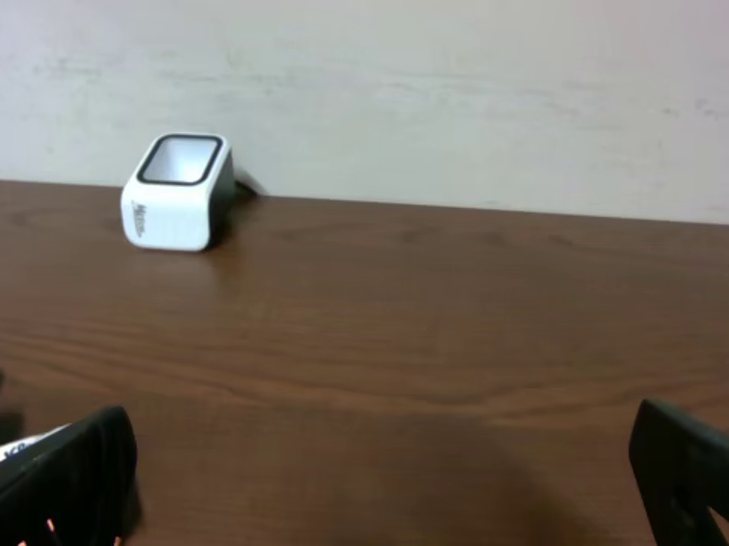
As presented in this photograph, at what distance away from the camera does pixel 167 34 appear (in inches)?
20.77

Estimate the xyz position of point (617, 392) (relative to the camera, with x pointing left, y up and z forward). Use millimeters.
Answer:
(-173, -82, 332)

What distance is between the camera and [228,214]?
0.559 metres

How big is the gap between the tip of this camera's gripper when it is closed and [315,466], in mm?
201

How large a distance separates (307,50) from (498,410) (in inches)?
16.16

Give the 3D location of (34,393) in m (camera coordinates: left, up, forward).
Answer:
(0.214, -0.078, 0.322)

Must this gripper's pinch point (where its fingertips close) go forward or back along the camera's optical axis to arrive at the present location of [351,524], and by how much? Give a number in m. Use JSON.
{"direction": "forward", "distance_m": 0.155}

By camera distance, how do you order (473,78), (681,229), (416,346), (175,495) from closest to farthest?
(175,495) → (416,346) → (473,78) → (681,229)

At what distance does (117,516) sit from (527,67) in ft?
1.754

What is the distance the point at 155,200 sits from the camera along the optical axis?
459mm

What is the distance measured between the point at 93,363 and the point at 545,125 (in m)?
0.486

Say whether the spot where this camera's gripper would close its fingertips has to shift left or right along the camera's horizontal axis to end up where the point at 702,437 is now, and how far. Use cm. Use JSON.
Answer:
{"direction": "right", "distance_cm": 5.1}

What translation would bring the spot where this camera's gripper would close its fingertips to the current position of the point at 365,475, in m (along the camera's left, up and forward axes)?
(0.001, -0.078, 0.180)

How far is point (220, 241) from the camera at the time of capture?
505 mm

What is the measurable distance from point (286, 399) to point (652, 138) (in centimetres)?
47.8

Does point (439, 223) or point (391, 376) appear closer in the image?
point (391, 376)

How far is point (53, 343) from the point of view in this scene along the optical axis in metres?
0.365

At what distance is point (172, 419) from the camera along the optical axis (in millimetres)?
306

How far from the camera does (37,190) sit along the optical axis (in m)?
0.611

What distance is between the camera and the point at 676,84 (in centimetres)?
49.9

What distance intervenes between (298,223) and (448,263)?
0.570ft

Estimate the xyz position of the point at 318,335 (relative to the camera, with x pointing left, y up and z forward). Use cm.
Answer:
(3.5, -4.8, 38.0)

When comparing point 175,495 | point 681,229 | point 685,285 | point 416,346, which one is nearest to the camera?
point 175,495

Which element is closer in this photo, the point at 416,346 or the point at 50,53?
the point at 416,346

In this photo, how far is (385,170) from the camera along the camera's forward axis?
0.579m

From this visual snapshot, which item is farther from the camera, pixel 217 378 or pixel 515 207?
pixel 515 207

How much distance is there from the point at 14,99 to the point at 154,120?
0.554 feet
